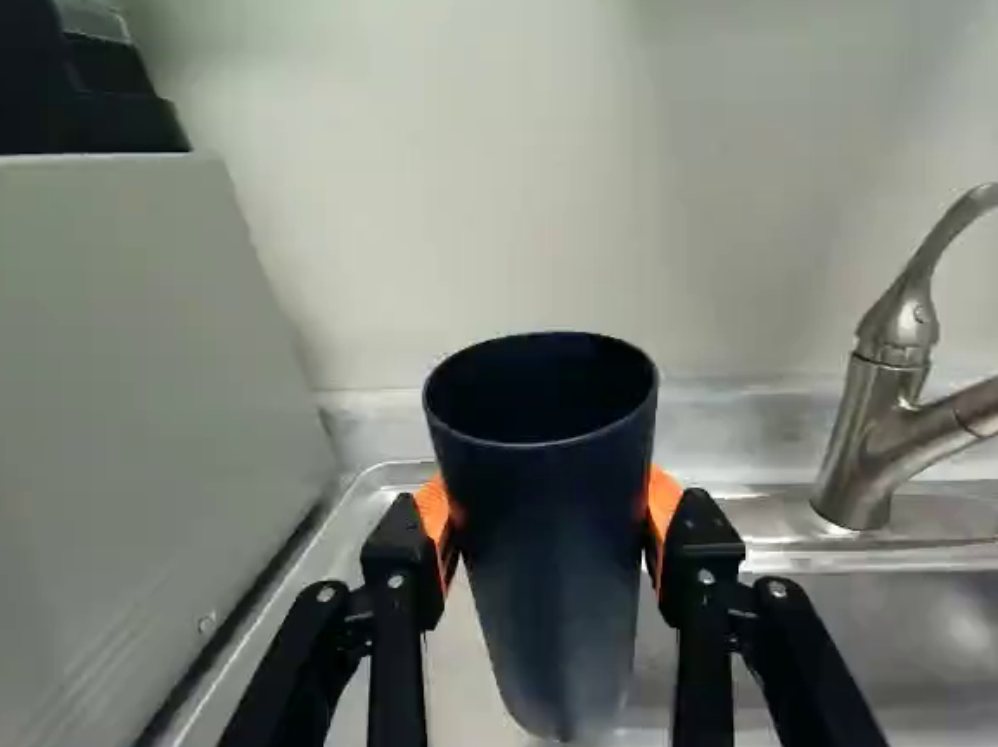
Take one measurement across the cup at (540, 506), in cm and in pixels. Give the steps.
Physical size ≈ 16.4 cm
Edges: (540, 334), (540, 735)
Size in the image = 735 - 334 = 401 px
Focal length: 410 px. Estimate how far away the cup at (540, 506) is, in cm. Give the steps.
Depth = focal length · physical size / size in the image = 410 · 16.4 / 401 = 16.8 cm
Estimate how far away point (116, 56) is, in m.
0.245
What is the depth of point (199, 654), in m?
0.267
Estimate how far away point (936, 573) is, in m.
0.323
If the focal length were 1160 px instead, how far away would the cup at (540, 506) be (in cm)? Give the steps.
Depth = focal length · physical size / size in the image = 1160 · 16.4 / 401 = 47.4 cm
